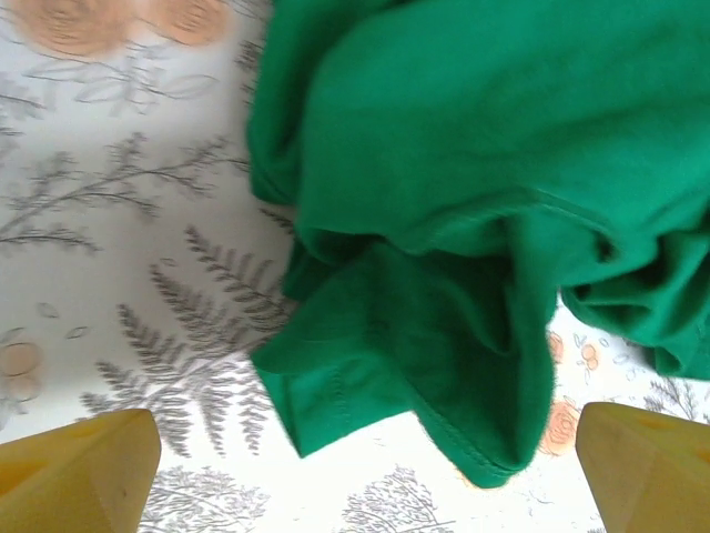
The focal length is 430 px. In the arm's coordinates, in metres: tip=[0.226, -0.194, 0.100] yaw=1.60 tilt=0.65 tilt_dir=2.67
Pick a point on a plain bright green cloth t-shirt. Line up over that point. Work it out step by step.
Plain bright green cloth t-shirt: pixel (479, 158)
Where the gripper would land: (295, 378)
Gap right in the picture ≈ 0.025 m
Gap up in the picture ≈ 0.059 m
Picture right, in the arm's axes = (cos(yaw), sin(yaw)) = (cos(1.60), sin(1.60)) = (-0.029, 1.000)
Picture up, in the arm's axes = (-sin(yaw), cos(yaw)) = (-1.000, -0.029)
Move = gap right × picture right + gap up × picture up = 0.025 × (-0.029, 1.000) + 0.059 × (-1.000, -0.029) = (-0.060, 0.023) m
Goal = tip + move = (0.226, -0.194) + (-0.060, 0.023) = (0.166, -0.171) m
Length of the move = √((-0.060)² + 0.023²) = 0.064 m
Lined up before the move (within 0.02 m)? 0.064 ≥ 0.02, so no
